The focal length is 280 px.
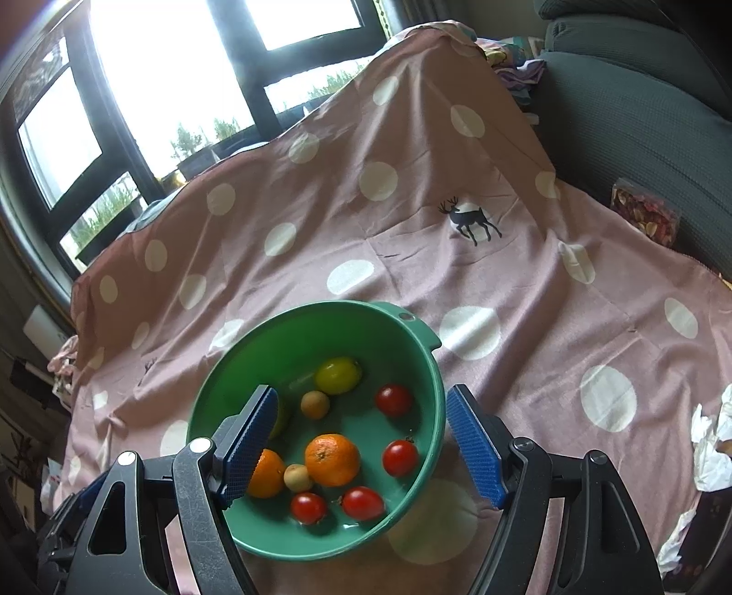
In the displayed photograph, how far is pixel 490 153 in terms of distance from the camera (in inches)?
14.65

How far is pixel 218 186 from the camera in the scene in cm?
49.2

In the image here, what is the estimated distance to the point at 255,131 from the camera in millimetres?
959

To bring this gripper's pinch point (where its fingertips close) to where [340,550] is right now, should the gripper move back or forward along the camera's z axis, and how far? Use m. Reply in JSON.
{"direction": "back", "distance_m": 0.023}

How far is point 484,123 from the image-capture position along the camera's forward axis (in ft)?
1.21

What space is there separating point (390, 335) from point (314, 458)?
113 mm

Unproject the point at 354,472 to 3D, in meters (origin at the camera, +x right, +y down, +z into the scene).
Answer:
(-0.008, 0.119, 0.190)

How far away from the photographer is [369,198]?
0.45 metres

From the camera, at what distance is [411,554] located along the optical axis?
0.470ft

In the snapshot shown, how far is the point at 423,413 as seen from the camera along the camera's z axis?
0.21 meters

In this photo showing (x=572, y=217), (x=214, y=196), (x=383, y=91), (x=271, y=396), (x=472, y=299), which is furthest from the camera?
(x=214, y=196)

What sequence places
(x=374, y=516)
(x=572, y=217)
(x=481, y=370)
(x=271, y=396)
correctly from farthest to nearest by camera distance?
(x=572, y=217)
(x=481, y=370)
(x=374, y=516)
(x=271, y=396)

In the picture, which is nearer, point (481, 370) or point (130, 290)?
point (481, 370)

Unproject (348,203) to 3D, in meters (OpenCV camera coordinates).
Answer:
(-0.029, -0.190, 0.460)

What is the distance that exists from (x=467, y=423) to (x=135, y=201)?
1.47m

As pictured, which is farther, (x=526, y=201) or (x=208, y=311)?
(x=208, y=311)

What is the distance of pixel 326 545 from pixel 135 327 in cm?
63.6

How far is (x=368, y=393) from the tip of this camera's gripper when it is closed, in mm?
129

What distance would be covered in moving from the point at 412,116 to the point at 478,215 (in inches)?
8.21

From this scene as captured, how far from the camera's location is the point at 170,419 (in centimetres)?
30.8

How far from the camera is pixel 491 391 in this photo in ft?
0.72

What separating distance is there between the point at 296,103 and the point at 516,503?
1.38 m

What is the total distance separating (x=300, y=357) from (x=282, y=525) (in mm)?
163

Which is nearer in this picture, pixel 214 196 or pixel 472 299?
pixel 472 299

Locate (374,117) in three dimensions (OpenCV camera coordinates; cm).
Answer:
(1.8, -35.9, 42.7)

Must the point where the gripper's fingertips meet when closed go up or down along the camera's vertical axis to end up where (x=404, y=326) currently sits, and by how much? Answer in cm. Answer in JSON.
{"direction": "up", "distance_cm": 2.8}

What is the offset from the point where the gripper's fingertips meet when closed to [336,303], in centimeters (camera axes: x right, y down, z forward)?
(-2.5, -4.6, 10.9)
